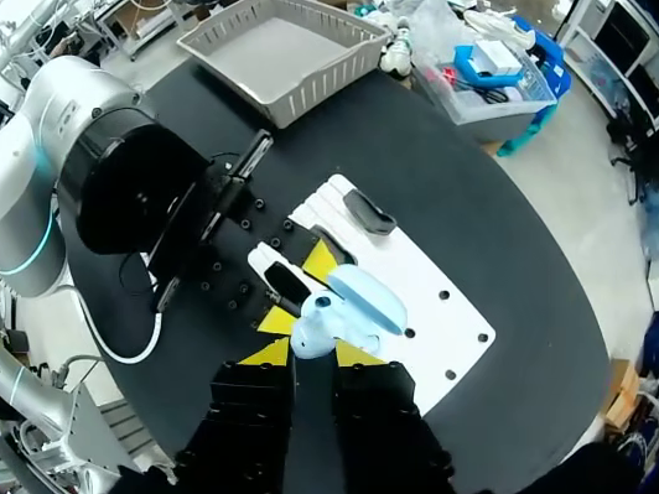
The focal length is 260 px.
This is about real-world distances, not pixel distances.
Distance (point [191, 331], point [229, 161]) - 10 inches
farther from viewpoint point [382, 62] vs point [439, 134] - point [382, 62]
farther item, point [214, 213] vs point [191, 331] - point [191, 331]
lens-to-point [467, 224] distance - 12 inches
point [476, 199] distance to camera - 12 inches
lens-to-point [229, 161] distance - 14 inches
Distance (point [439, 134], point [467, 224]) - 6 inches
